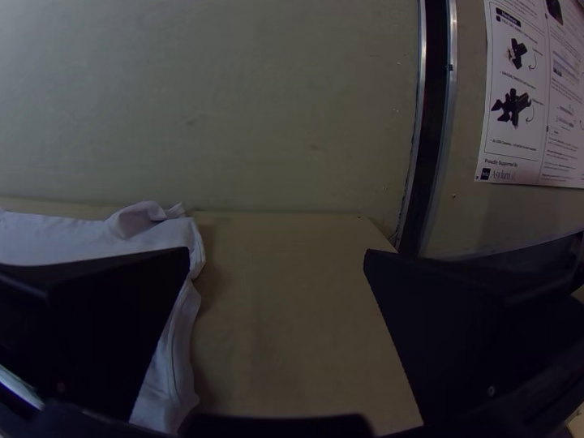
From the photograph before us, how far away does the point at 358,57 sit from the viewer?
1.631 feet

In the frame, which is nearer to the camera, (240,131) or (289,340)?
(289,340)

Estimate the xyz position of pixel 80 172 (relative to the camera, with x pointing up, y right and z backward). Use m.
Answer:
(0.096, -0.503, -0.520)

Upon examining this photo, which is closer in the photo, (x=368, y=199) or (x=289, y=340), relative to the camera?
(x=289, y=340)

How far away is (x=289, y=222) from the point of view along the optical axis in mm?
554

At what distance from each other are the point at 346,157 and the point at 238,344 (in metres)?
0.44

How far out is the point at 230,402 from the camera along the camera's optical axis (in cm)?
20.4

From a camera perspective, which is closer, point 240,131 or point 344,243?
point 344,243

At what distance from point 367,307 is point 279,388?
0.16m

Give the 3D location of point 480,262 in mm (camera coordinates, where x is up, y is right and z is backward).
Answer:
(-159, 609, -748)

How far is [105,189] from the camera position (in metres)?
0.54

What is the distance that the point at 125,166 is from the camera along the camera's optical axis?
532mm

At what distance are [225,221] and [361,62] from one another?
432mm

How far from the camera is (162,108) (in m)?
0.50

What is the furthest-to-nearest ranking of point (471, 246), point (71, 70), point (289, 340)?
1. point (471, 246)
2. point (71, 70)
3. point (289, 340)

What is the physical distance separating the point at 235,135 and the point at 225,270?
28.5cm

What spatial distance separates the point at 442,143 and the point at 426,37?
0.26 m

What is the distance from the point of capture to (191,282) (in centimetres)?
35.0

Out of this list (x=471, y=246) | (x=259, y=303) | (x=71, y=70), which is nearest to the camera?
(x=259, y=303)

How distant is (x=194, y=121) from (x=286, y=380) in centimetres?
49.0

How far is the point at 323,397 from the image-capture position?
219mm

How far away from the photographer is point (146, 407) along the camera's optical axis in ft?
0.53

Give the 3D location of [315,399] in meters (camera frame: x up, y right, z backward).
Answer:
(-0.167, 0.024, -0.216)
